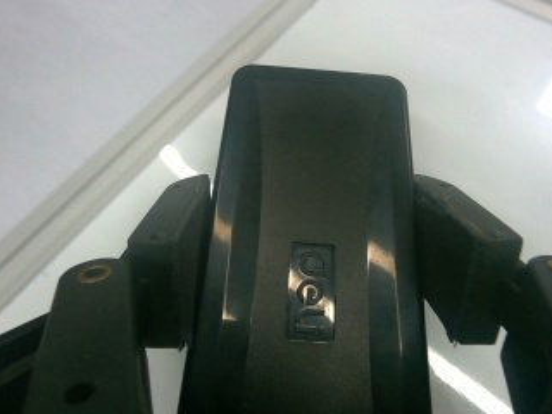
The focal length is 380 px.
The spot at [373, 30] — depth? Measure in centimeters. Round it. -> 16 centimeters.
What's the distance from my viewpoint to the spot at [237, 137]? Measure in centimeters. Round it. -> 9 centimeters.
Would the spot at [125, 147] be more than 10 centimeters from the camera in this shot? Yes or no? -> Yes.
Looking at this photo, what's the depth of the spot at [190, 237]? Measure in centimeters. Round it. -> 7 centimeters.
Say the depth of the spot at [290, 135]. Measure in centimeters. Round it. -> 9 centimeters.
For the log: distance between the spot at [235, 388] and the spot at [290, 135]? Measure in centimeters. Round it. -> 6 centimeters.
